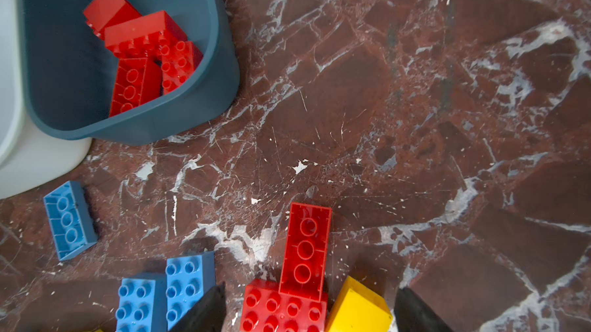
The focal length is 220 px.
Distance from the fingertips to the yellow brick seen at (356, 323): 0.077 m.
